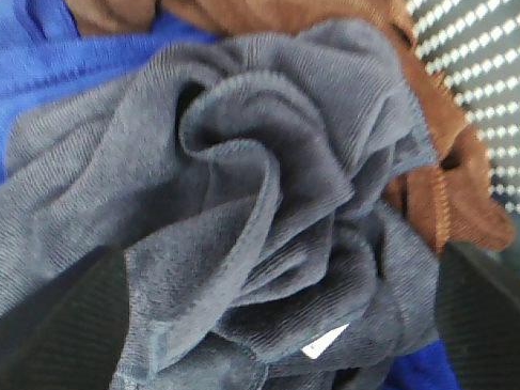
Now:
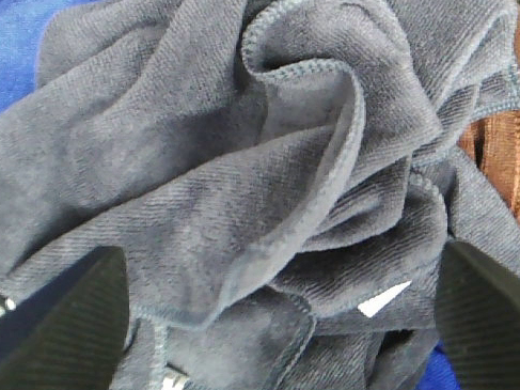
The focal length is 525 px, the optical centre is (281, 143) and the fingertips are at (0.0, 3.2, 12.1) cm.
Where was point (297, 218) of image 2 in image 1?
[213, 281]
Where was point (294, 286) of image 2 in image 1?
[240, 336]
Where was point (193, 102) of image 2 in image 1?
[141, 179]
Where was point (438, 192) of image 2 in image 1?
[365, 243]
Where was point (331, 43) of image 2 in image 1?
[252, 124]
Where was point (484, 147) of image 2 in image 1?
[407, 198]
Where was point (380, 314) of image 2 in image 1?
[324, 355]
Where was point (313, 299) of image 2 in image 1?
[256, 347]
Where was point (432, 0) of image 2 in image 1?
[335, 83]
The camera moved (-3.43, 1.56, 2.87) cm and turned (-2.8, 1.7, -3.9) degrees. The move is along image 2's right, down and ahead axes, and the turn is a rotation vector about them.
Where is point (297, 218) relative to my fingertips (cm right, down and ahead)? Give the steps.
In image 1: (213, 281)
Lens distortion: small
Without the rotation = (213, 281) rotated by (2.8, -1.7, 3.9) degrees = (190, 249)
Shift in x = 190 - 297 = -107 px
Pixels from centre = 190 - 281 = -91 px
Depth = (focal length * move right - pixels from centre * move ahead) / shift = (525 * (-3.43) - (-91) * 2.87) / (-107) = (-1800.75 - (-261.17)) / (-107) = -1539.58 / (-107) = 14.4 cm
Right of the camera = (x - centre x) * depth / focal length = (297 - 281) * 14.4 / 525 = 0.4 cm
Down from the camera = (y - centre y) * depth / focal length = (218 - 143) * 14.4 / 525 = 2.1 cm
From the fingertips = (right, down, depth) - fingertips = (0.4, 2.1, 14.4) - (0.0, 3.2, 12.1) = (0.4, -1.1, 2.3) cm
Between the fingers? no
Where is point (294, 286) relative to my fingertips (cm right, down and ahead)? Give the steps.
In image 1: (240, 336)
Lens distortion: small
Without the rotation = (240, 336) rotated by (2.8, -1.7, 3.9) degrees = (213, 304)
Shift in x = 213 - 294 = -81 px
Pixels from centre = 213 - 281 = -68 px
Depth = (focal length * move right - pixels from centre * move ahead) / shift = (525 * (-3.43) - (-68) * 2.87) / (-81) = (-1800.75 - (-195.16)) / (-81) = -1605.59 / (-81) = 19.8 cm
Right of the camera = (x - centre x) * depth / focal length = (294 - 281) * 19.8 / 525 = 0.5 cm
Down from the camera = (y - centre y) * depth / focal length = (286 - 143) * 19.8 / 525 = 5.4 cm
From the fingertips = (right, down, depth) - fingertips = (0.5, 5.4, 19.8) - (0.0, 3.2, 12.1) = (0.5, 2.2, 7.7) cm
Between the fingers? no
